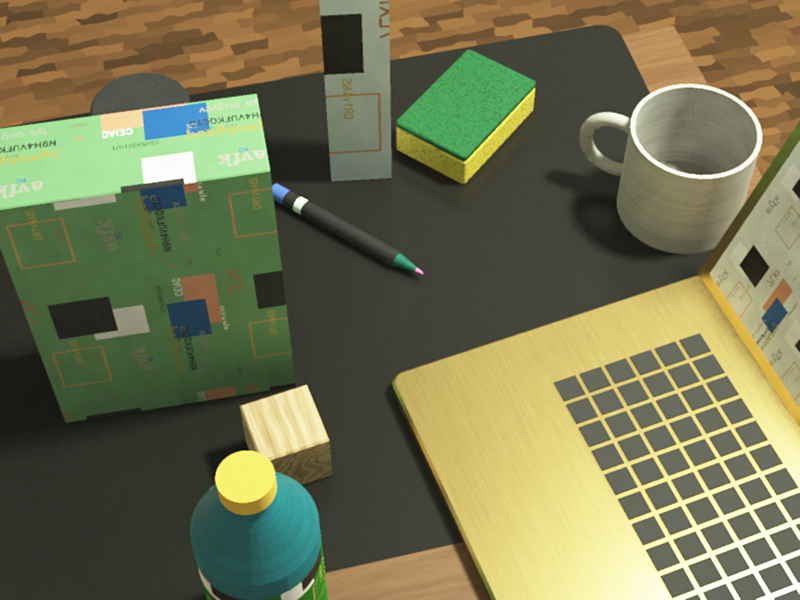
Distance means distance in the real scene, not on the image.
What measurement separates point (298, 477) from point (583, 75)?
436mm

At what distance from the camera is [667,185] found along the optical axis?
3.154ft

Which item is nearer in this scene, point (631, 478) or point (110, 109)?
point (631, 478)

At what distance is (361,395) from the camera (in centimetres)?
94.0

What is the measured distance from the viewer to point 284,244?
1020 mm

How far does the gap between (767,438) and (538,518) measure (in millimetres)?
163

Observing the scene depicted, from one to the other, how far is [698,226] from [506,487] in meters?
0.25

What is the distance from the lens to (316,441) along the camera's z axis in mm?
866

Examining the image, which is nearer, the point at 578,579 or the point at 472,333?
the point at 578,579

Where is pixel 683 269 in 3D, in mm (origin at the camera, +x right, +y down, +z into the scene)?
(206, -22, 1004)

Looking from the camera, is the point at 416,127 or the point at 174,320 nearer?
the point at 174,320

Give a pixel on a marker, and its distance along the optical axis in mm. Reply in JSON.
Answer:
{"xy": [342, 228], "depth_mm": 1014}

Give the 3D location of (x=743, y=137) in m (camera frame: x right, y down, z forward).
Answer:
(0.249, -0.118, 1.002)

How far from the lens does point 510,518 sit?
87.0 cm

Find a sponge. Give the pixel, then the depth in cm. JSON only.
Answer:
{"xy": [465, 115], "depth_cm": 105.4}

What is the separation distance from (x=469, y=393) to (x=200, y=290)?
0.20 m

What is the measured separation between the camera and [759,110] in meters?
2.19

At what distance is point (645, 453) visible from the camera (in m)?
0.90

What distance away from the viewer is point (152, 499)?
0.89 metres
